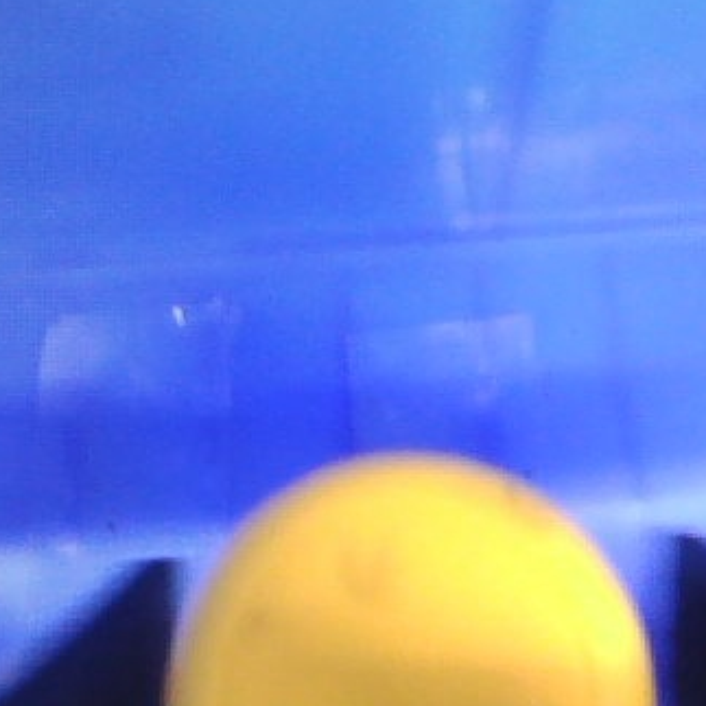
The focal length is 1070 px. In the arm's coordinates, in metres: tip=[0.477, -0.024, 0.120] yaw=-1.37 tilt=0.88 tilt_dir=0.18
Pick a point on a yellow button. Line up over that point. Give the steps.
Yellow button: at (414, 678)
Going straight down, the gripper lands at: (429, 628)
Offset right in the image: about -0.002 m
Offset up in the image: about -0.011 m
Image right, in the arm's axes = (cos(yaw), sin(yaw)) = (cos(-1.37), sin(-1.37)) = (0.199, -0.980)
Image up, in the arm's axes = (-sin(yaw), cos(yaw)) = (0.980, 0.199)
Move = offset right * image right + offset up * image up = -0.002 * (0.199, -0.980) + (-0.011) * (0.980, 0.199) = (-0.011, 0.000) m
Target = tip + move = (0.477, -0.024) + (-0.011, 0.000) = (0.466, -0.024) m
Distance to move = sqrt((-0.011)^2 + 0.000^2) = 0.011 m
Already lined up (within 0.02 m)? 0.011 < 0.02, so yes
